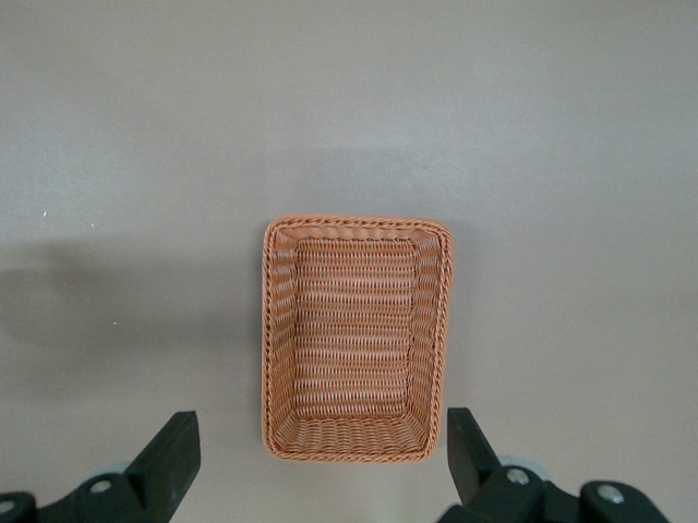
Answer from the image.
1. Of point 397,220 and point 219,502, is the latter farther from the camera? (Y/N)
Y
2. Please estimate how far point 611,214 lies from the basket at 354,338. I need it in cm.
40.3 centimeters
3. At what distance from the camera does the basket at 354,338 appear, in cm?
61.0 centimeters
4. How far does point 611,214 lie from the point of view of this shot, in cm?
59.0 centimeters
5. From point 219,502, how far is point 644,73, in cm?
86.9 centimeters
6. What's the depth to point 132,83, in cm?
55.6 centimeters
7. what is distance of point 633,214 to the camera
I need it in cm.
59.0 centimeters
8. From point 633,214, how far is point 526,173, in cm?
16.5 centimeters
